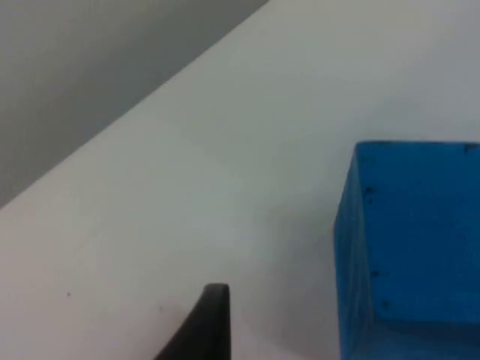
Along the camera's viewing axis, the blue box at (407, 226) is 11.4 centimetres out.
